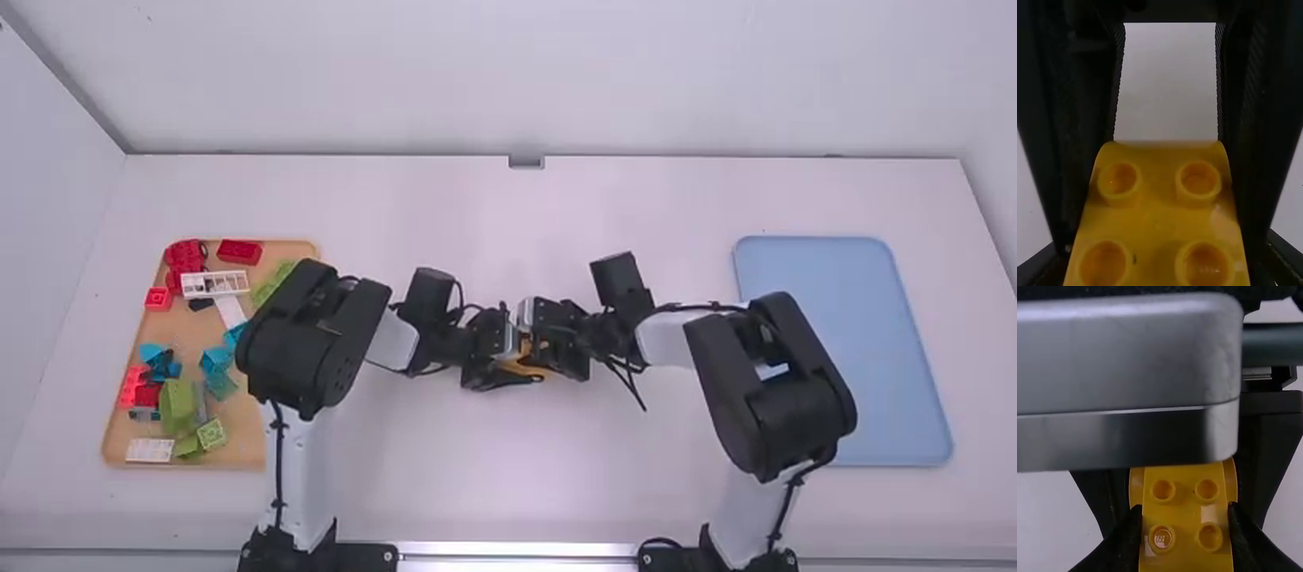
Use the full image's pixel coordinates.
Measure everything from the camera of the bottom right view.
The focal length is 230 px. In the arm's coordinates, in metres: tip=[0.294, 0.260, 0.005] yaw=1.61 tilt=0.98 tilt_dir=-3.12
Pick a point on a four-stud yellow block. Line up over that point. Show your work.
Four-stud yellow block: pixel (1186, 515)
Going straight down, the gripper lands at: (1185, 517)
Offset right in the image ~ 0.000 m
Offset up in the image ~ -0.001 m
Image right, in the arm's axes = (cos(yaw), sin(yaw)) = (cos(1.61), sin(1.61)) = (-0.039, 0.999)
Image up, in the arm's axes = (-sin(yaw), cos(yaw)) = (-0.999, -0.039)
Move = offset right * image right + offset up * image up = 0.000 * (-0.039, 0.999) + (-0.001) * (-0.999, -0.039) = (0.001, 0.000) m
Target = tip + move = (0.294, 0.260) + (0.001, 0.000) = (0.295, 0.260) m
Distance to move = sqrt(0.001**2 + 0.000**2) = 0.001 m
Lined up before moving (within 0.02 m)? 0.001 < 0.02, so yes
